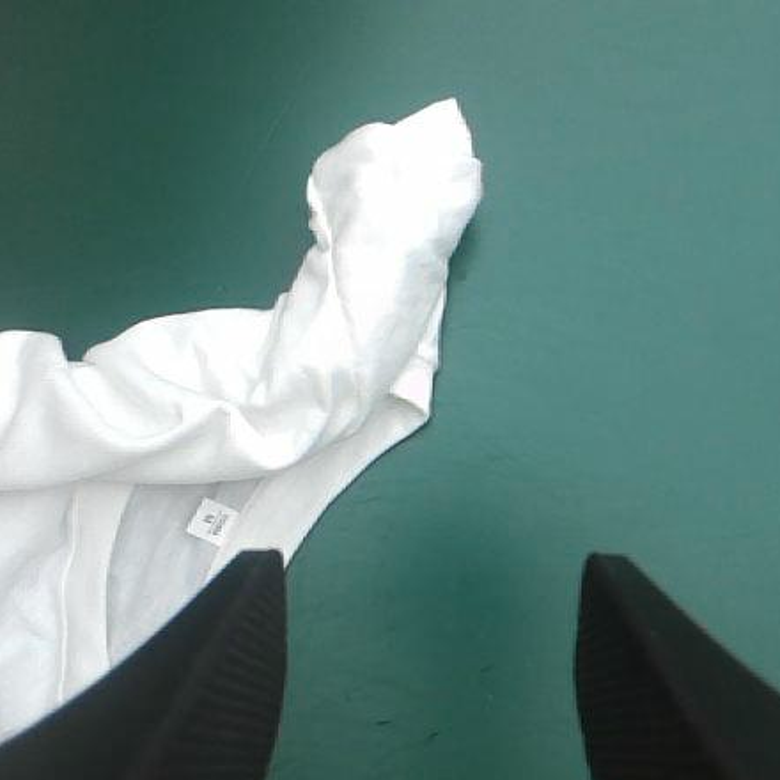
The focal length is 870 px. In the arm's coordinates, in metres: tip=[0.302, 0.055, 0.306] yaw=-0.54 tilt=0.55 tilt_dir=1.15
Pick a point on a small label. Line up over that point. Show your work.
Small label: pixel (213, 522)
Spot straight below the gripper: (460, 572)
Offset right in the picture ~ -0.096 m
Offset up in the picture ~ 0.017 m
Picture right, in the arm's axes = (cos(yaw), sin(yaw)) = (cos(-0.54), sin(-0.54)) = (0.858, -0.514)
Picture up, in the arm's axes = (-sin(yaw), cos(yaw)) = (0.514, 0.858)
Move = offset right * picture right + offset up * picture up = -0.096 * (0.858, -0.514) + 0.017 * (0.514, 0.858) = (-0.074, 0.064) m
Target = tip + move = (0.302, 0.055) + (-0.074, 0.064) = (0.228, 0.119) m
Length of the move = sqrt((-0.074)**2 + 0.064**2) = 0.098 m
Lined up before the move (within 0.02 m)? 0.098 >= 0.02, so no
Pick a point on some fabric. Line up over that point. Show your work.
Fabric: pixel (31, 483)
Spot straight below the gripper: (460, 572)
Offset right in the picture ~ -0.169 m
Offset up in the picture ~ 0.031 m
Picture right, in the arm's axes = (cos(yaw), sin(yaw)) = (cos(-0.54), sin(-0.54)) = (0.858, -0.514)
Picture up, in the arm's axes = (-sin(yaw), cos(yaw)) = (0.514, 0.858)
Move = offset right * picture right + offset up * picture up = -0.169 * (0.858, -0.514) + 0.031 * (0.514, 0.858) = (-0.129, 0.113) m
Target = tip + move = (0.302, 0.055) + (-0.129, 0.113) = (0.173, 0.168) m
Length of the move = sqrt((-0.129)**2 + 0.113**2) = 0.171 m
Lined up before the move (within 0.02 m)? 0.171 >= 0.02, so no
